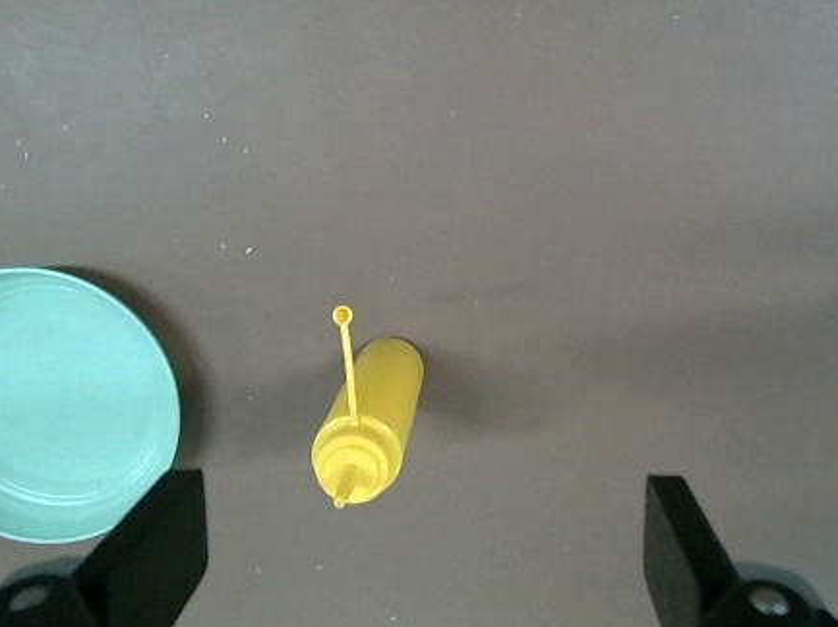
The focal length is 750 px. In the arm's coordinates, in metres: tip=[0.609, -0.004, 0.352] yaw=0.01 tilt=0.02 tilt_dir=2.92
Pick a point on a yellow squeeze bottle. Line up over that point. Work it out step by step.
Yellow squeeze bottle: at (368, 420)
Where the gripper would land: (473, 248)
Error right in the picture ≈ -0.053 m
Error up in the picture ≈ -0.069 m
Picture right, in the arm's axes = (cos(yaw), sin(yaw)) = (cos(0.01), sin(0.01)) = (1.000, 0.010)
Picture up, in the arm's axes = (-sin(yaw), cos(yaw)) = (-0.010, 1.000)
Move = error right * picture right + error up * picture up = -0.053 * (1.000, 0.010) + (-0.069) * (-0.010, 1.000) = (-0.052, -0.070) m
New position = tip + move = (0.609, -0.004) + (-0.052, -0.070) = (0.557, -0.074) m
Distance to move = sqrt((-0.052)^2 + (-0.070)^2) = 0.087 m
Lined up already (within 0.02 m)? 0.087 >= 0.02, so no
